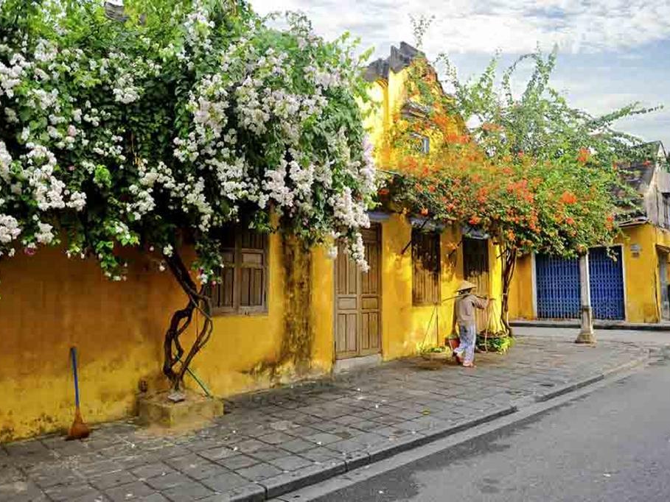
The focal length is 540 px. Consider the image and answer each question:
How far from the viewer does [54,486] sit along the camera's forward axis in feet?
14.4

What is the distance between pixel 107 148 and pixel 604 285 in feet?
65.8

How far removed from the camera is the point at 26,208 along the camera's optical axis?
4519 mm

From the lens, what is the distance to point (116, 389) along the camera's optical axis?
6468 mm

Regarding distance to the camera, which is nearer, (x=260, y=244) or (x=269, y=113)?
(x=269, y=113)

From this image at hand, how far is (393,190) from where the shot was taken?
9.81 meters

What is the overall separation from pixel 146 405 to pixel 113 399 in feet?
1.56

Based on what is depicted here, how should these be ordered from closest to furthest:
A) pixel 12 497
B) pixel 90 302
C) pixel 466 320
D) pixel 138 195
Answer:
1. pixel 12 497
2. pixel 138 195
3. pixel 90 302
4. pixel 466 320

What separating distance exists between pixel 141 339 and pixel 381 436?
3.20 meters

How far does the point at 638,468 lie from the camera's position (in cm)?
481

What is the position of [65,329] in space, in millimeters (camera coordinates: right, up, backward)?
(-3066, -892, -6089)

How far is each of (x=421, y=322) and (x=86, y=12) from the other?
8294 mm

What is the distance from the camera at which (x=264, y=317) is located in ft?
26.7

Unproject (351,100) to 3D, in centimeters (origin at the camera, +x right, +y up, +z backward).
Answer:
(18, 173, -621)

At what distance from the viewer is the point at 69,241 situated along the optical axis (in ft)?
16.3

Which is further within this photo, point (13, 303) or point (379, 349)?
point (379, 349)

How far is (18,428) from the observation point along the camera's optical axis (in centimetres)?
566

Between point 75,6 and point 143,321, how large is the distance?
3.62m

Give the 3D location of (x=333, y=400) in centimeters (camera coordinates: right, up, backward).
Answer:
(-2, -205, -742)

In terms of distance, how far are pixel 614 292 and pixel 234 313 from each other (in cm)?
1742

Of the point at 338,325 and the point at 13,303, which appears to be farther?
the point at 338,325

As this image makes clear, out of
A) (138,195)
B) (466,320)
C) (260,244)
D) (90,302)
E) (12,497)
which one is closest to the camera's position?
(12,497)

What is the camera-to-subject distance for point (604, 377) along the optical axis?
31.3 ft
